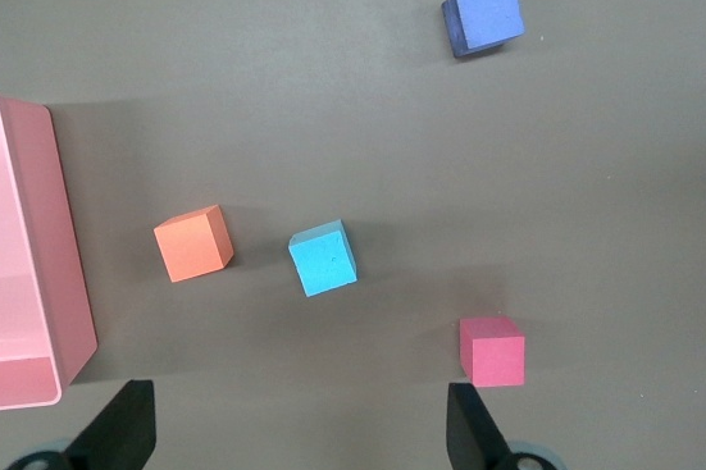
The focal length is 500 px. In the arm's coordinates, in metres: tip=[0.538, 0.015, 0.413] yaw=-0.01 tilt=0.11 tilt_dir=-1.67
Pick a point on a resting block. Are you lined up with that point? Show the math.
Resting block: pixel (482, 16)
Where the gripper would land: (329, 191)
Offset right in the image ≈ 0.154 m
Offset up in the image ≈ 0.181 m
Image right, in the arm's axes = (cos(yaw), sin(yaw)) = (cos(-0.01), sin(-0.01)) = (1.000, -0.010)
Image up, in the arm's axes = (-sin(yaw), cos(yaw)) = (0.010, 1.000)
Move = offset right × image right + offset up × image up = 0.154 × (1.000, -0.010) + 0.181 × (0.010, 1.000) = (0.156, 0.179) m
Goal = tip + move = (0.538, 0.015) + (0.156, 0.179) = (0.694, 0.194) m
Length of the move = √(0.156² + 0.179²) = 0.237 m
Lined up (within 0.02 m)? 0.237 ≥ 0.02, so no
